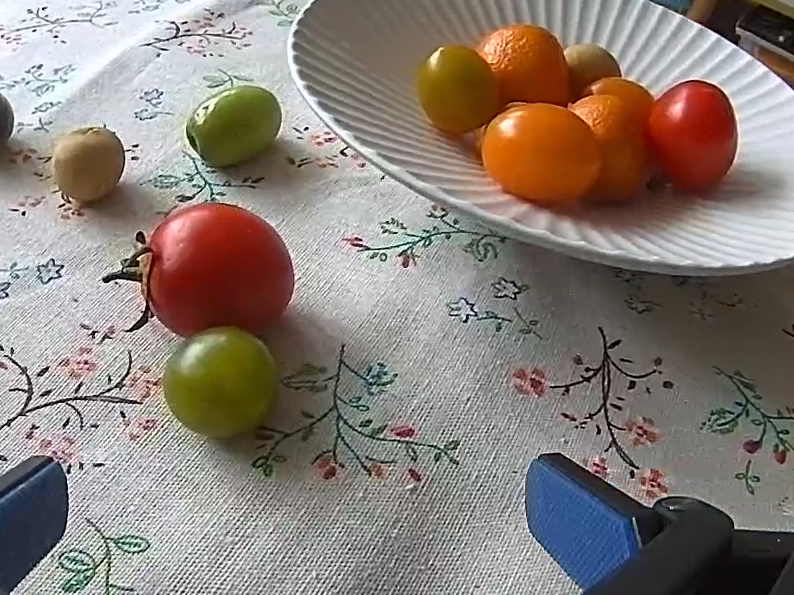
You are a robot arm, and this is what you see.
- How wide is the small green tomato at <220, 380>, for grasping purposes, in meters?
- The width of the small green tomato at <220, 380> is 0.027 m.
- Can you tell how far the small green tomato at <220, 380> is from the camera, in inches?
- Relative to the camera, the small green tomato at <220, 380> sits at a depth of 6.7 in.
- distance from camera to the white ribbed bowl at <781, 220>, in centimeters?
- Seen from the camera, the white ribbed bowl at <781, 220> lies at a depth of 20.0 cm.
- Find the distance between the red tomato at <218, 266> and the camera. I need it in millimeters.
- In this image, the depth of the red tomato at <218, 266> is roughly 185 mm.
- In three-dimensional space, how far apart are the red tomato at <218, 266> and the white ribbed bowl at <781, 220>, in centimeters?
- The distance of the red tomato at <218, 266> from the white ribbed bowl at <781, 220> is about 17.5 cm.
